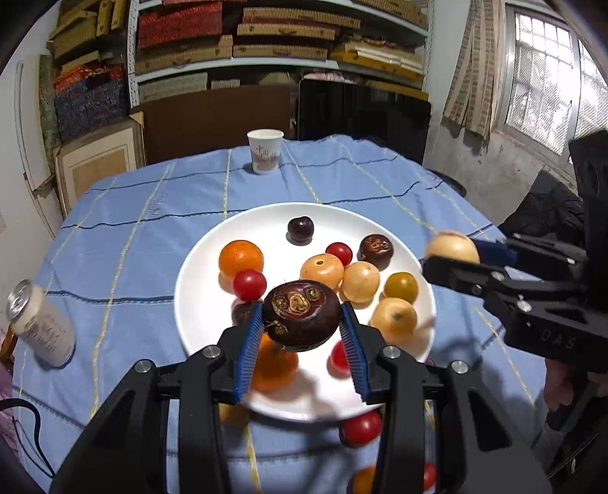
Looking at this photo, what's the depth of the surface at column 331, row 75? about 1.107 meters
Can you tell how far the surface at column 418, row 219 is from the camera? about 0.367 meters
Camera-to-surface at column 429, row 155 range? about 1.509 meters
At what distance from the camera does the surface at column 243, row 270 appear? about 0.201 meters
